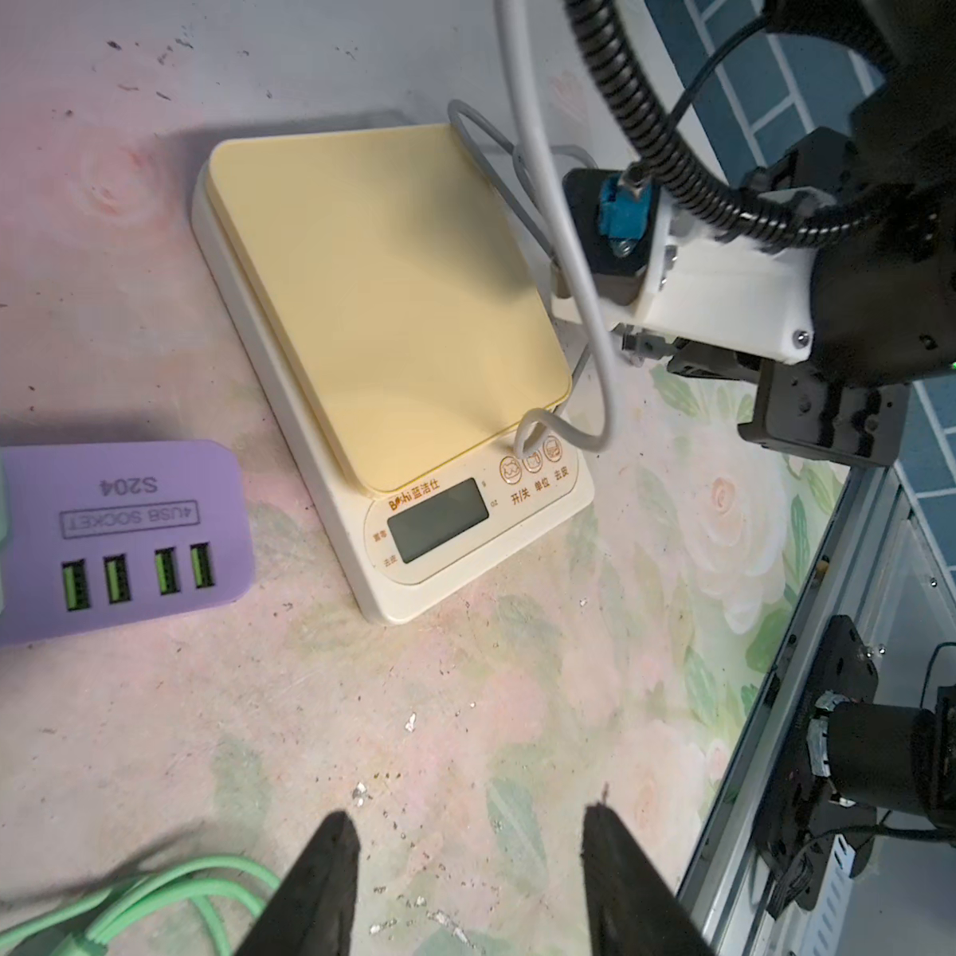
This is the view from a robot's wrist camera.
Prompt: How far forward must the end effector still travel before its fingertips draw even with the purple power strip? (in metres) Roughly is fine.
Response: about 0.07 m

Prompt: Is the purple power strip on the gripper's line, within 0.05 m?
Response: no

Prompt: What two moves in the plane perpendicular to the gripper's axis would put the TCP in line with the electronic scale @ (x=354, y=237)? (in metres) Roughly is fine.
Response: left 0.04 m / up 0.08 m

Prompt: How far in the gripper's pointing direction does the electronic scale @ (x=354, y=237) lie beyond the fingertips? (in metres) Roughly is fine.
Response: about 0.16 m

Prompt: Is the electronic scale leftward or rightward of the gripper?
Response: left

